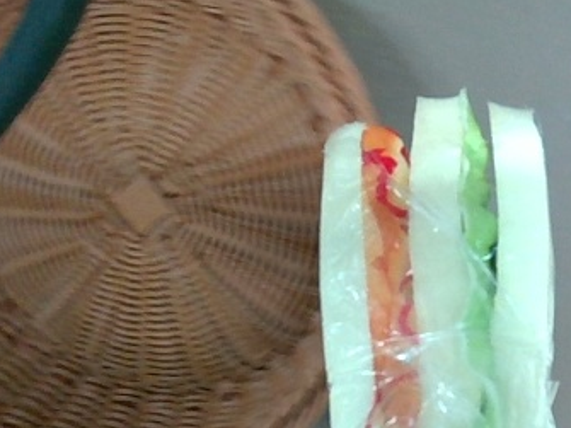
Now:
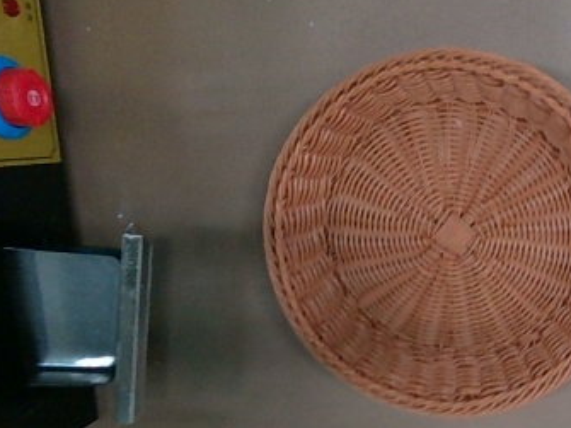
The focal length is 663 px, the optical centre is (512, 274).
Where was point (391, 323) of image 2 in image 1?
[35, 311]
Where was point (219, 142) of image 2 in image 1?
out of view
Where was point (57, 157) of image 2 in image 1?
out of view
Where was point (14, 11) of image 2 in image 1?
out of view
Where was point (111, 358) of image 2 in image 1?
out of view
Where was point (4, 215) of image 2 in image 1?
out of view
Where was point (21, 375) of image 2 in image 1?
out of view
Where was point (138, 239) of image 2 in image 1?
out of view
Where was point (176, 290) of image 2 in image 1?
out of view
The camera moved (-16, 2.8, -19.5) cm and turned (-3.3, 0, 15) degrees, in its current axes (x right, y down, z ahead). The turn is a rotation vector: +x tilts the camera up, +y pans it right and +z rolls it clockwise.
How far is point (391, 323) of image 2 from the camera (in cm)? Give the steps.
Same point in image 1: (35, 311)
Lens distortion: small
With the camera's turn undone = (35, 311) rotated by (3.3, 0, -15) degrees = (59, 395)
Shift in x = 59 - 391 = -332 px
Pixels from centre = 59 - 512 = -453 px
Depth = (focal length * move right - pixels from centre * move ahead) / shift = (663 * (-16) - (-453) * (-19.5)) / (-332) = (-10608 - 8833.5) / (-332) = -19441.5 / (-332) = 58.6 cm
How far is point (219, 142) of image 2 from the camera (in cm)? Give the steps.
Same point in image 1: out of view, so can't triangulate
Depth by eye ~ 55.4 cm
